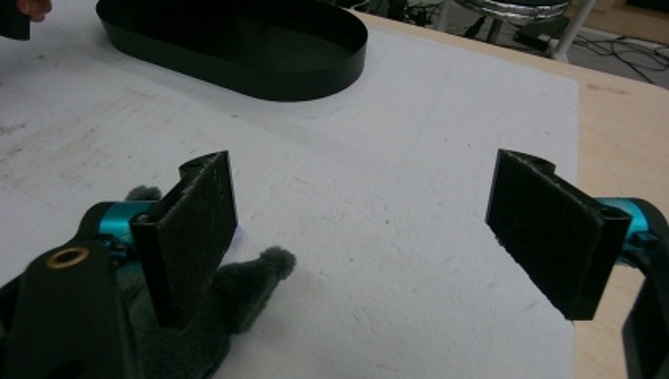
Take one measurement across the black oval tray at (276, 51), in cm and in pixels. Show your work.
Physical span ≈ 24.3 cm
Edges: (122, 50), (365, 50)
Span in the image = 365 - 122 = 243 px
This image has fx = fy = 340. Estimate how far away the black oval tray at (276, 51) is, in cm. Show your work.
Depth = focal length × physical span / span in the image = 340 × 24.3 / 243 = 34.0 cm
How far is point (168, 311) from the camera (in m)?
0.07
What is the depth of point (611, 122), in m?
0.34
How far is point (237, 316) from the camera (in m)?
0.15
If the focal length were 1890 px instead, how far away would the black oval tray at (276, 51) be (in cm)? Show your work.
Depth = focal length × physical span / span in the image = 1890 × 24.3 / 243 = 189.0 cm
